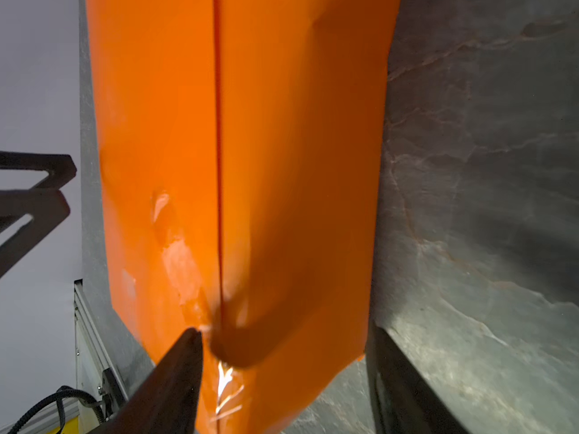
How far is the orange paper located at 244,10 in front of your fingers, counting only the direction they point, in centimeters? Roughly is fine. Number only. 3
